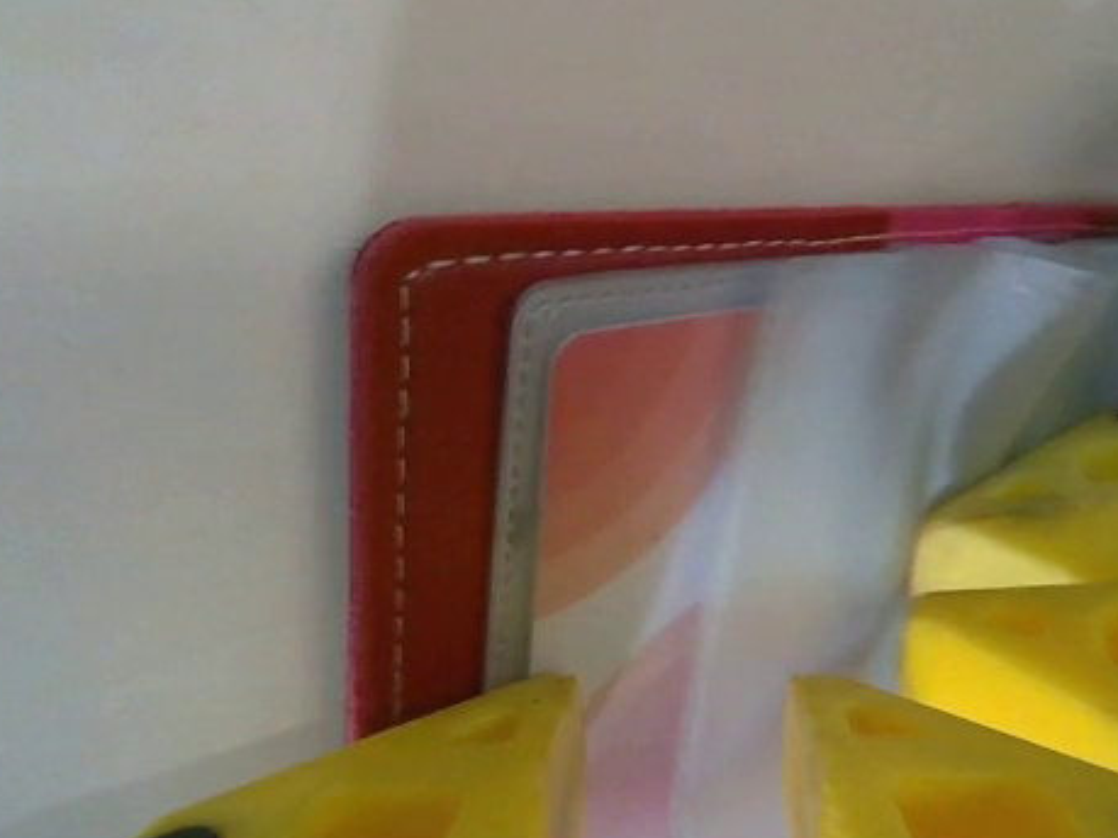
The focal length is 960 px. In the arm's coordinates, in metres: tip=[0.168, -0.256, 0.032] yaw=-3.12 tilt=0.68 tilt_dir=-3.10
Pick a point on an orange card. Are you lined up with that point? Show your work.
Orange card: at (629, 468)
Spot straight below the gripper: (613, 660)
Offset right in the picture ~ 0.002 m
Offset up in the picture ~ 0.023 m
Picture right, in the arm's axes = (cos(yaw), sin(yaw)) = (cos(-3.12), sin(-3.12)) = (-1.000, -0.022)
Picture up, in the arm's axes = (-sin(yaw), cos(yaw)) = (0.022, -1.000)
Move = offset right * picture right + offset up * picture up = 0.002 * (-1.000, -0.022) + 0.023 * (0.022, -1.000) = (-0.001, -0.023) m
Goal = tip + move = (0.168, -0.256) + (-0.001, -0.023) = (0.167, -0.279) m
Distance to move = sqrt((-0.001)**2 + (-0.023)**2) = 0.023 m
Lined up (within 0.02 m)? 0.023 >= 0.02, so no
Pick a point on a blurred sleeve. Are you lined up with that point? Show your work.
Blurred sleeve: at (861, 417)
Spot straight below the gripper: (613, 660)
Offset right in the picture ~ 0.037 m
Offset up in the picture ~ 0.017 m
Picture right, in the arm's axes = (cos(yaw), sin(yaw)) = (cos(-3.12), sin(-3.12)) = (-1.000, -0.022)
Picture up, in the arm's axes = (-sin(yaw), cos(yaw)) = (0.022, -1.000)
Move = offset right * picture right + offset up * picture up = 0.037 * (-1.000, -0.022) + 0.017 * (0.022, -1.000) = (-0.037, -0.018) m
Goal = tip + move = (0.168, -0.256) + (-0.037, -0.018) = (0.131, -0.274) m
Distance to move = sqrt((-0.037)**2 + (-0.018)**2) = 0.041 m
Lined up (within 0.02 m)? 0.041 >= 0.02, so no
